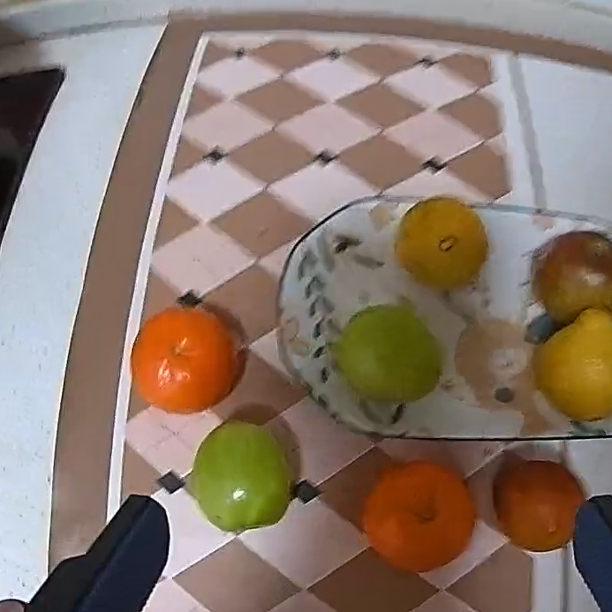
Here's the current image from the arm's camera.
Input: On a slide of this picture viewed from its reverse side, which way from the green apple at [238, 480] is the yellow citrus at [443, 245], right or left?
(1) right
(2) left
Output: (2)
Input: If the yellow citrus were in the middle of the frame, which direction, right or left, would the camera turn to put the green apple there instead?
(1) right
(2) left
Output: (2)
